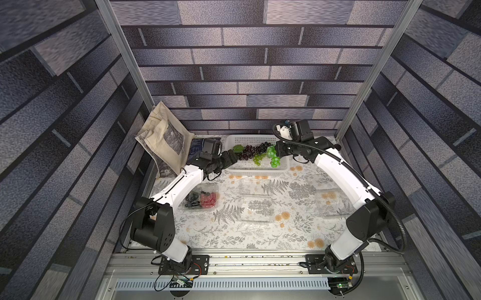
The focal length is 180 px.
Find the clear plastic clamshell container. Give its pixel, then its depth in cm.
(203, 196), 88.8 cm
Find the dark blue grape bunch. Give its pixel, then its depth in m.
(193, 199), 0.879 m
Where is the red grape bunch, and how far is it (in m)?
(209, 201), 0.867 m
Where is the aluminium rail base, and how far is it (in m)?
(284, 275), 0.749 m
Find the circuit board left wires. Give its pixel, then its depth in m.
(186, 280), 0.729 m
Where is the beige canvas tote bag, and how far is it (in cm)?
(165, 140), 94.6 cm
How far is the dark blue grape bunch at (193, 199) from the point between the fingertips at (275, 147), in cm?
46.8
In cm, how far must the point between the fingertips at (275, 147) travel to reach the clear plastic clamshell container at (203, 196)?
42.4
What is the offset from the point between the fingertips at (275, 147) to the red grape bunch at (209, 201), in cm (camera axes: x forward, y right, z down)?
3.0, -31.3, 25.8
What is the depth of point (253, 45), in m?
0.848
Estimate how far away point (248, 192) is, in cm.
97.2
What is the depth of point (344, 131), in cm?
122.0
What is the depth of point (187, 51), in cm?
86.5
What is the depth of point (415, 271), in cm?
71.8
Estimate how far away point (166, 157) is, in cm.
93.7
